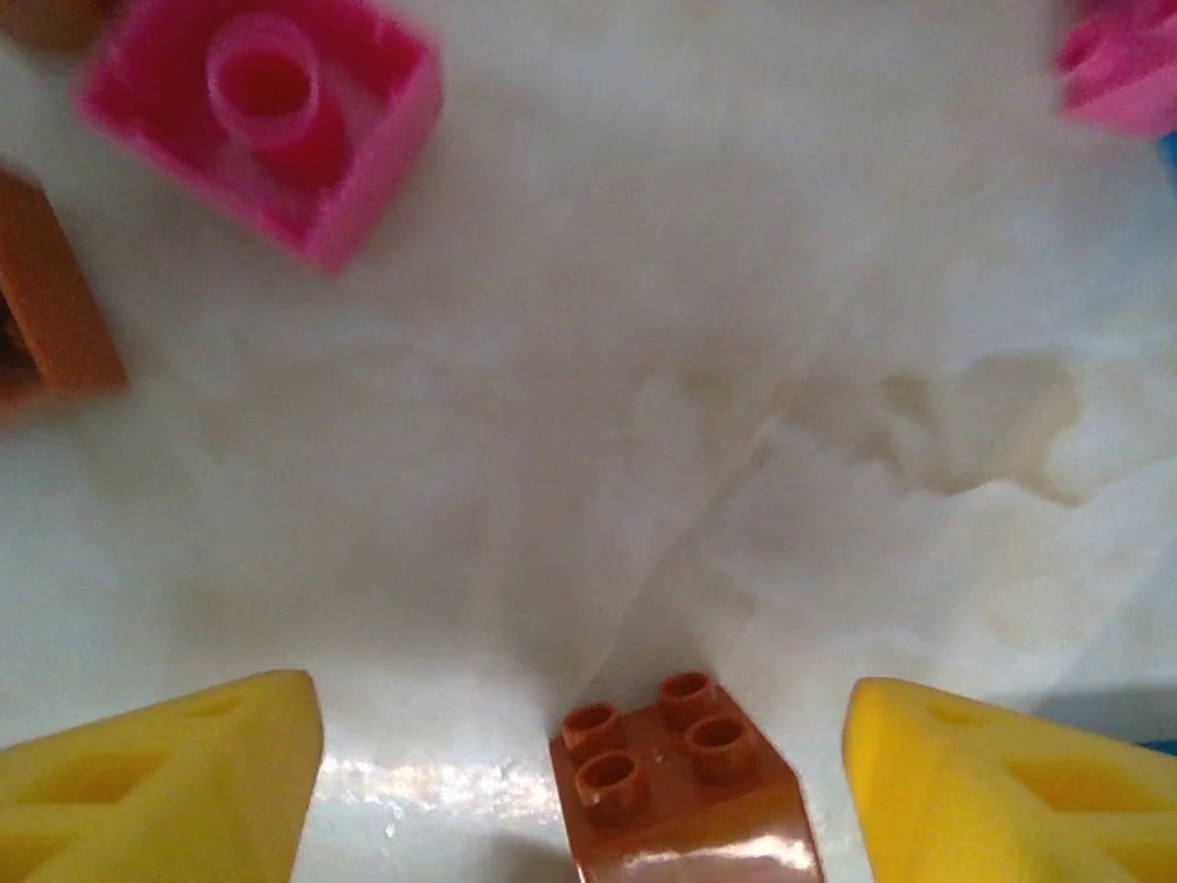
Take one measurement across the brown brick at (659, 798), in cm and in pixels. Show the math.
Actual size ≈ 3.2 cm
Edge pixels: (565, 819), (792, 769)
Size in pixels = √((792 − 565)² + (819 − 769)²) = 232 px
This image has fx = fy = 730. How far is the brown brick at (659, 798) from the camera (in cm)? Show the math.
Distance from the camera = focal length × actual size ÷ size in pixels = 730 × 3.2 ÷ 232 = 10.1 cm
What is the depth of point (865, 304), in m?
0.123
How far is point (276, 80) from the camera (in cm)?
8.9
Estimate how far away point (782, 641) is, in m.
0.127
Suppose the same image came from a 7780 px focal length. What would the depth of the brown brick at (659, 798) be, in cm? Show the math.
Distance from the camera = focal length × actual size ÷ size in pixels = 7780 × 3.2 ÷ 232 = 107.3 cm
